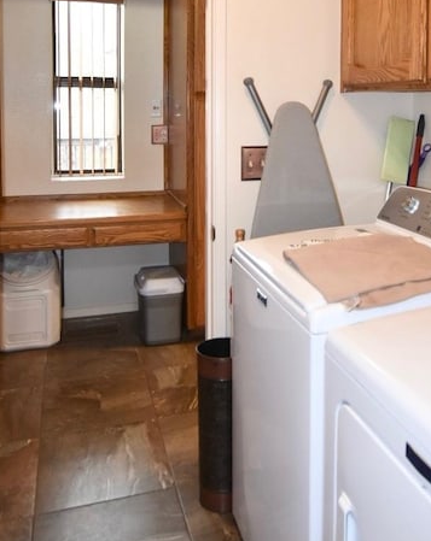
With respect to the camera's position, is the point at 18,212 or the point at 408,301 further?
the point at 18,212

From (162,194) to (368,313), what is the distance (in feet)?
9.79

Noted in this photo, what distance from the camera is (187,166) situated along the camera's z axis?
344 cm

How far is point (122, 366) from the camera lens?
342 cm

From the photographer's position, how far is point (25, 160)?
154 inches

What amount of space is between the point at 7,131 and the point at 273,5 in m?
2.31

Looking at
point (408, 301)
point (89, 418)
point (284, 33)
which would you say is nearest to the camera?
point (408, 301)

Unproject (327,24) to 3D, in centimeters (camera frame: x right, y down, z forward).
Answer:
(39, -86, 207)

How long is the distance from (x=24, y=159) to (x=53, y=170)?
0.18 meters

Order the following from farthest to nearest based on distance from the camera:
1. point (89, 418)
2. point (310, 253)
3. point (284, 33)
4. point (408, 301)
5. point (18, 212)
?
point (18, 212) > point (89, 418) > point (284, 33) > point (310, 253) > point (408, 301)

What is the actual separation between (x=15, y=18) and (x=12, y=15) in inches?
0.9

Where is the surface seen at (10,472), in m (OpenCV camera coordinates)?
(-0.74, 0.73, 2.46)

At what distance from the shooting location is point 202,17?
320cm

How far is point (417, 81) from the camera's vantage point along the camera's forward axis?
1.61 m

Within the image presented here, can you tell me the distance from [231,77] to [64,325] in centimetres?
241

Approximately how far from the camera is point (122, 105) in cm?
399

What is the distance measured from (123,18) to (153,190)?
1.11 m

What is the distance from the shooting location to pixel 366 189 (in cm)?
223

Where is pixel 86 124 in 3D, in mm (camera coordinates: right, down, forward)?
(-814, -932, 3985)

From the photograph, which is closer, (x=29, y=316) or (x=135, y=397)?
(x=135, y=397)

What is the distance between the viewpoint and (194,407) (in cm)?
292

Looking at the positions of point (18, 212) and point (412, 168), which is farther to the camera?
point (18, 212)

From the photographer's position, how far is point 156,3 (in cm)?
387
